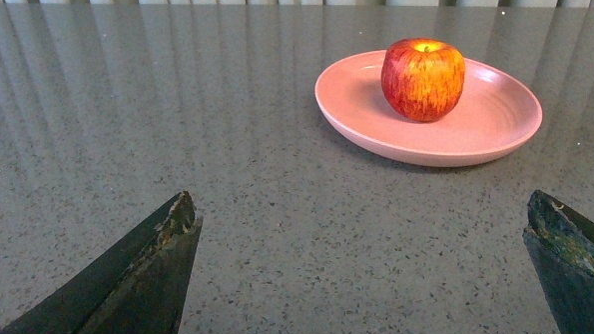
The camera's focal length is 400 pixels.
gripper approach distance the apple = 8.4 inches
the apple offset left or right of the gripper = 3.0 inches to the right
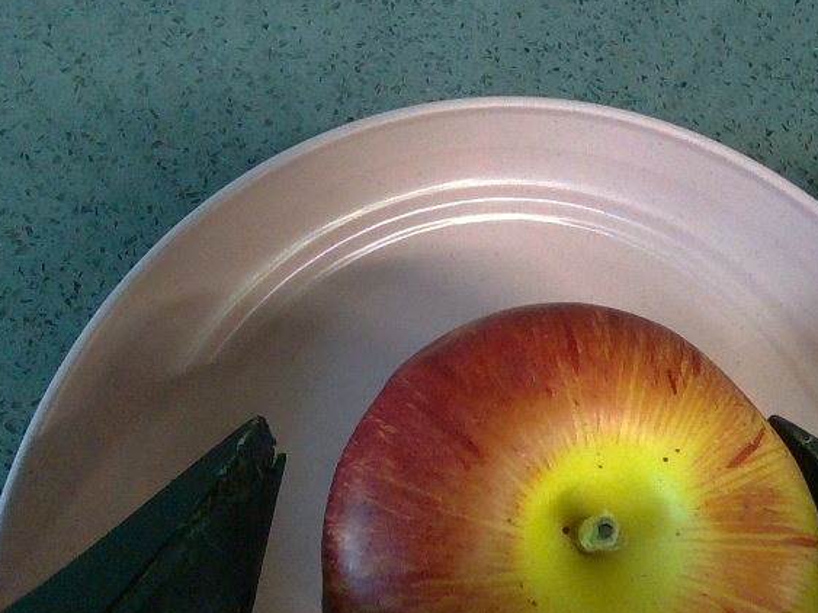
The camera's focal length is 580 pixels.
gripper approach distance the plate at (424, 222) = 2.4 inches
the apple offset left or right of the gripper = 0.2 inches to the right
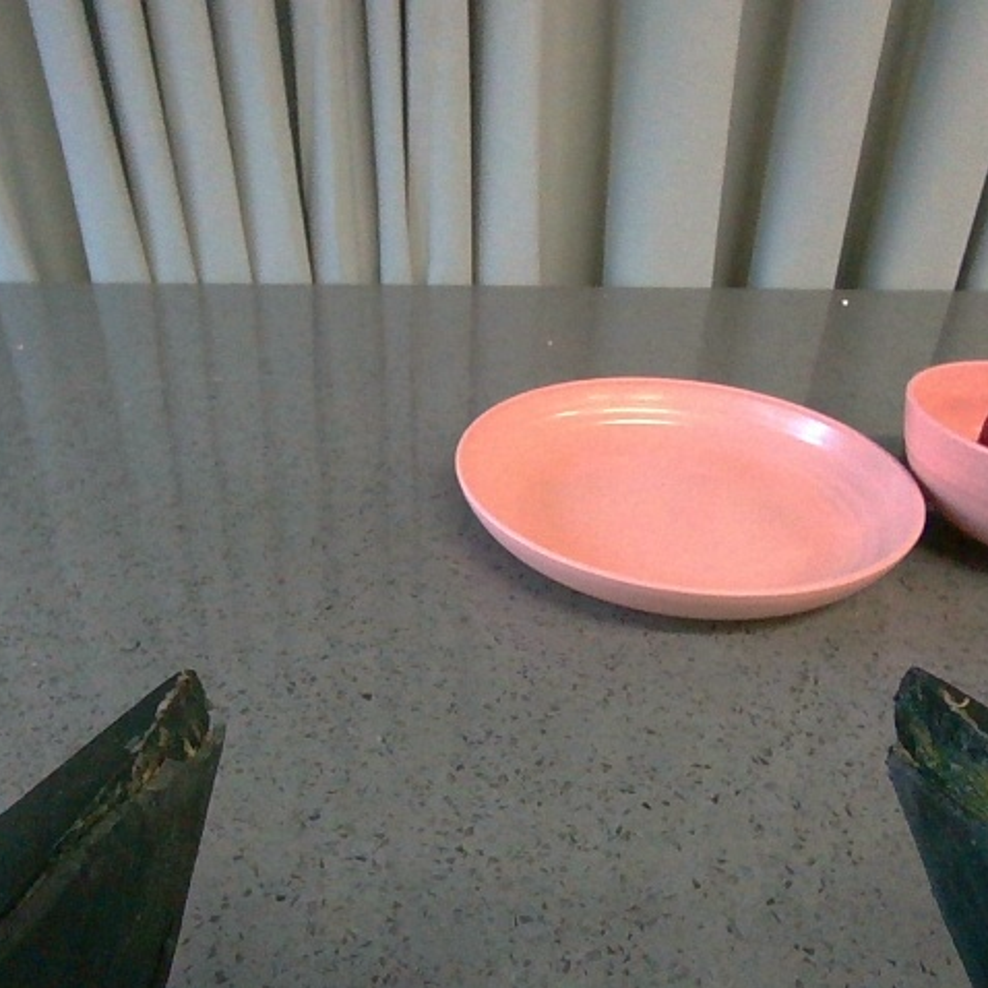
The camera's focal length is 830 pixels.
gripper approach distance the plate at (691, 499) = 9.8 inches
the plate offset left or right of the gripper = 3.8 inches to the right
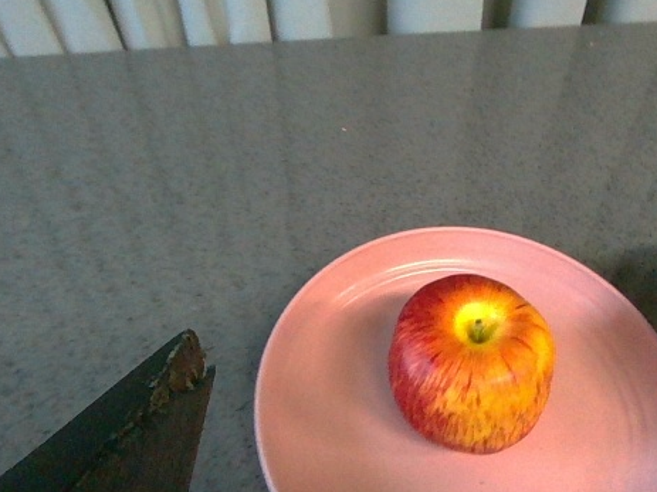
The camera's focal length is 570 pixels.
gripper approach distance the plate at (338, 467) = 3.3 inches
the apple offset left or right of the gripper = 1.1 inches to the right
